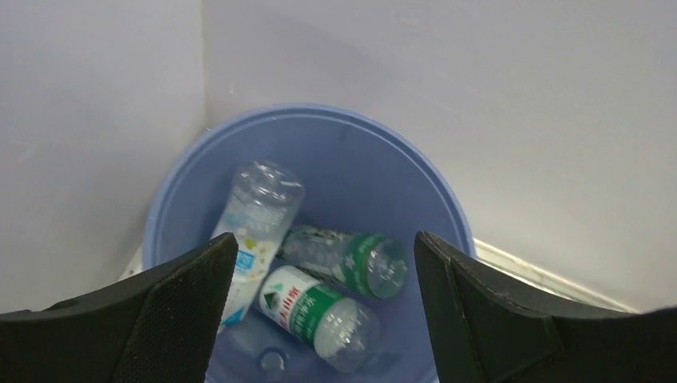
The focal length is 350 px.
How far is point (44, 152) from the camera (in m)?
0.251
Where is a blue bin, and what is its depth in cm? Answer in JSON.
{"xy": [377, 187], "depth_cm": 35.3}
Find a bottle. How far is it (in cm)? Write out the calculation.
Position in the image: (354, 259)
Edge pixels: (336, 282), (353, 233)
Apparent size = sqrt((353 - 336)^2 + (282 - 233)^2) = 52 px
Physical size ≈ 5.4 cm
Distance = focal length * physical size / apparent size = 350 * 5.4 / 52 = 36.3 cm
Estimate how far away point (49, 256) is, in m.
0.302
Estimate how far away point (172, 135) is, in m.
0.460
